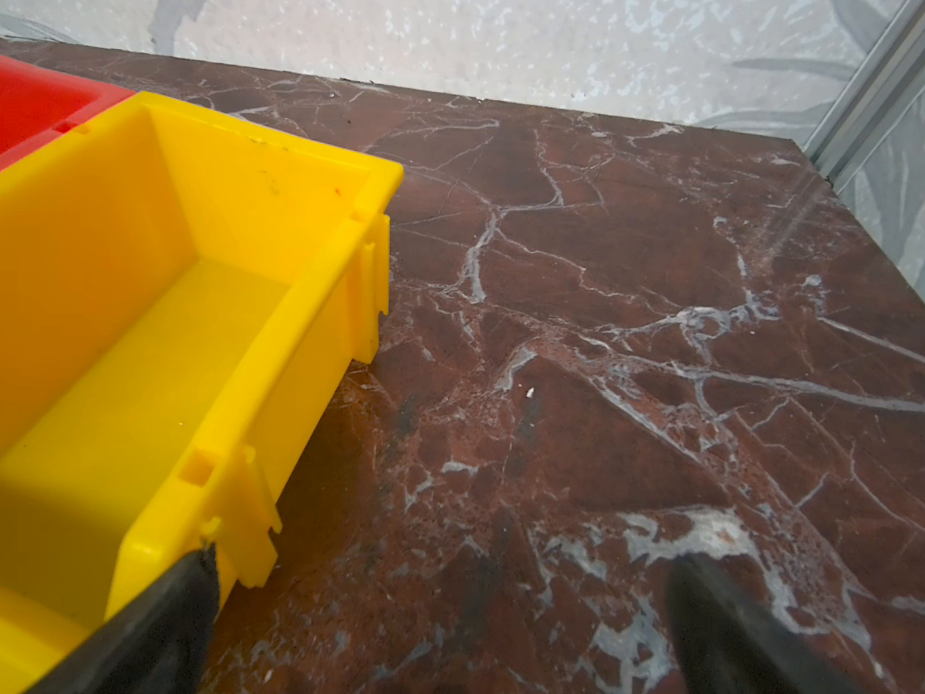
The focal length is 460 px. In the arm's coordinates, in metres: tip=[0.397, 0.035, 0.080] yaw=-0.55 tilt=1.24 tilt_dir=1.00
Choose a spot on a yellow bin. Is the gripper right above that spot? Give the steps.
Yellow bin: at (79, 354)
Going straight down, the gripper lands at: (412, 648)
Gap right in the picture ≈ -0.140 m
Gap up in the picture ≈ 0.091 m
Picture right, in the arm's axes = (cos(yaw), sin(yaw)) = (cos(-0.55), sin(-0.55)) = (0.853, -0.523)
Picture up, in the arm's axes = (-sin(yaw), cos(yaw)) = (0.523, 0.853)
Move = gap right × picture right + gap up × picture up = -0.140 × (0.853, -0.523) + 0.091 × (0.523, 0.853) = (-0.072, 0.151) m
Goal = tip + move = (0.397, 0.035) + (-0.072, 0.151) = (0.325, 0.186) m
Distance to move = √((-0.072)² + 0.151²) = 0.167 m
Lined up (within 0.02 m)? 0.167 ≥ 0.02, so no
